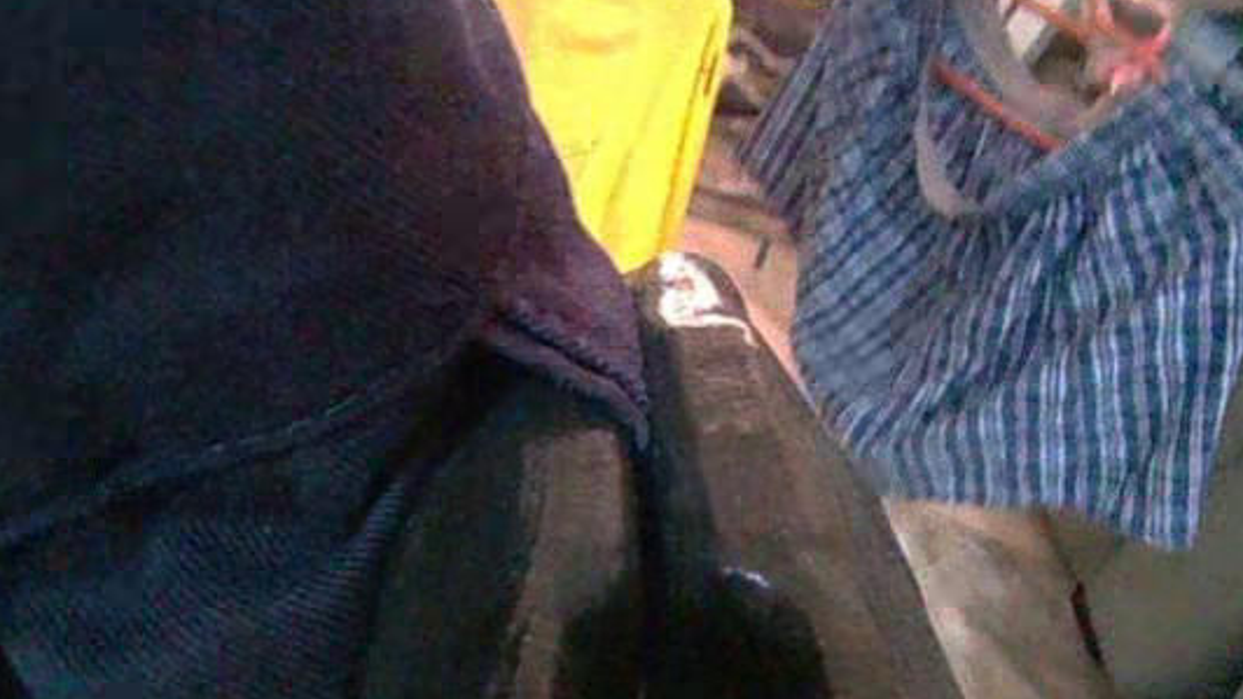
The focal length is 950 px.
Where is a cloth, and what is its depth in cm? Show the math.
Pixel: (1024, 323)
Edges: (929, 495), (1039, 87)
Apparent size = √((1039 − 929)² + (495 − 87)²) = 423 px
Actual size ≈ 30.2 cm
Depth = focal length × actual size ÷ apparent size = 950 × 30.2 ÷ 423 = 67.8 cm
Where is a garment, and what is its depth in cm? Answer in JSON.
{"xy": [615, 3], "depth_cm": 62.8}
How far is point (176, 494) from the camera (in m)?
0.071
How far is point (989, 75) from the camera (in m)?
0.677
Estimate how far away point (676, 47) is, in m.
0.612
